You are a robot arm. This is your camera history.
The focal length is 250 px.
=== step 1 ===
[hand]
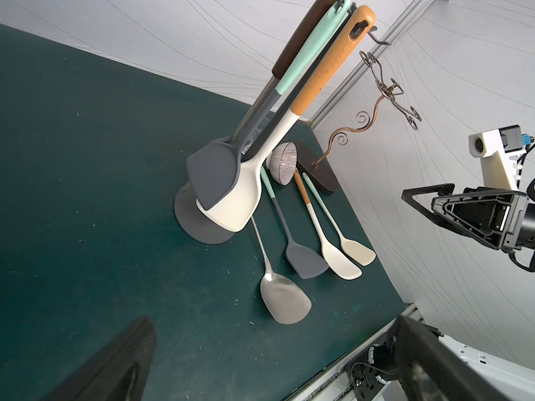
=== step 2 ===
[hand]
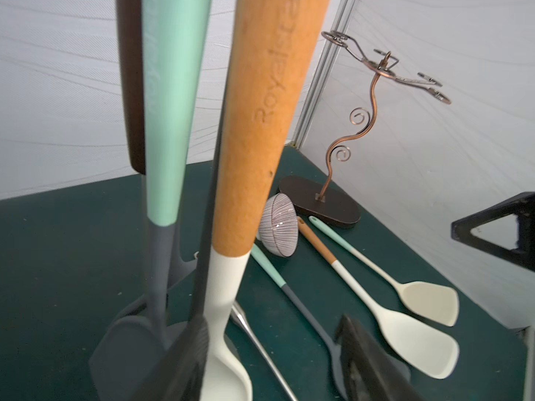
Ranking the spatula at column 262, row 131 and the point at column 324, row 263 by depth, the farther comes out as the point at column 324, row 263.
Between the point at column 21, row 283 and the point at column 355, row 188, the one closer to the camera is the point at column 21, row 283.
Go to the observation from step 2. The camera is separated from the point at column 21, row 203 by 16.2 in.
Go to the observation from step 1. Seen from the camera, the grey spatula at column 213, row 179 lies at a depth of 15.1 in.
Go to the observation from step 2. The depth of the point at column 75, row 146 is 17.1 in.
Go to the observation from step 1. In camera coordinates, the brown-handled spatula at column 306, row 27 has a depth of 10.4 in.
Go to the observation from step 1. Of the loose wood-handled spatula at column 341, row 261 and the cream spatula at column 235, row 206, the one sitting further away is the loose wood-handled spatula.
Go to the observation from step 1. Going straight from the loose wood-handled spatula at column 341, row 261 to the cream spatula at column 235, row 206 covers 14.3 in.
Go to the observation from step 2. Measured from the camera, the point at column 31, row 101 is 14.2 in away.
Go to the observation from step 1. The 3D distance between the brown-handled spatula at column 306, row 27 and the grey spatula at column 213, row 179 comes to 9.0 in.
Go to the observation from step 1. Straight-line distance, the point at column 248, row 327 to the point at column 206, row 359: 3.3 in.
